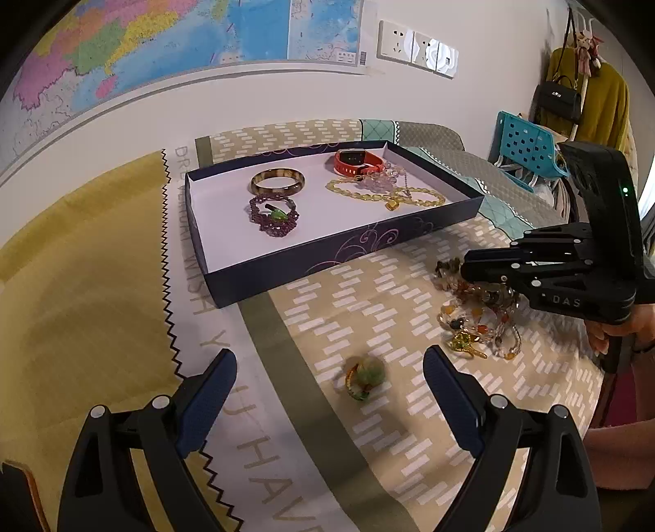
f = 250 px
Query: Give me the depth of the spot at pixel (476, 184). Reply in plain English.
Result: The spot at pixel (476, 184) sits 328 mm from the camera.
Query: Find the distance between the spot at pixel (529, 327) and the camera. Reply in plain English.
Result: The estimated depth of the spot at pixel (529, 327) from the camera is 159 mm.
Query: Pick the nearer of the spot at pixel (468, 117) and the spot at pixel (177, 322). Reply in plain English.
Result: Depth-wise, of the spot at pixel (468, 117) and the spot at pixel (177, 322), the nearer is the spot at pixel (177, 322).
Query: How far back from the lens is the spot at pixel (413, 290)? Reply in plain English.
Result: In camera coordinates, the spot at pixel (413, 290) has a depth of 179 mm.
